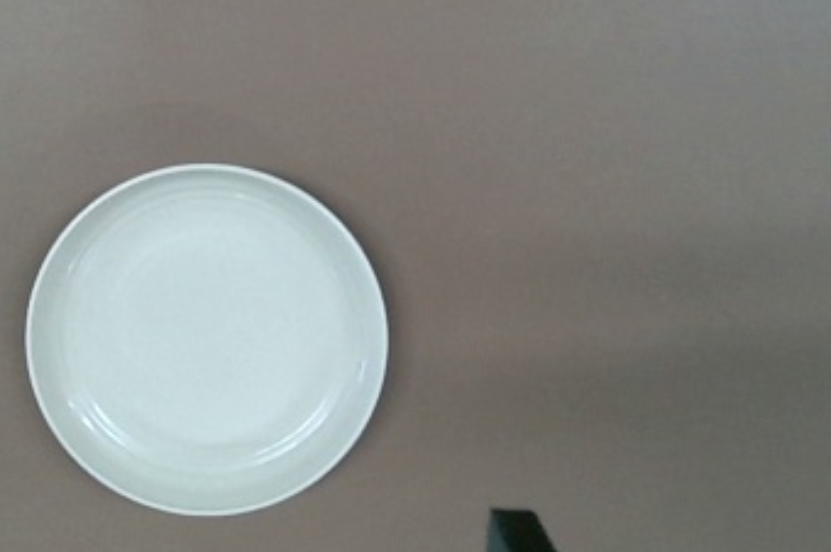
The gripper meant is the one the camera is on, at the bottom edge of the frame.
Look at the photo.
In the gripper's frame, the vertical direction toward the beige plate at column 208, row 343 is down.
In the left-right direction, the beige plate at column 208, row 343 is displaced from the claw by 1.0 inches to the left.
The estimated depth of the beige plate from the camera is 21.2 inches.
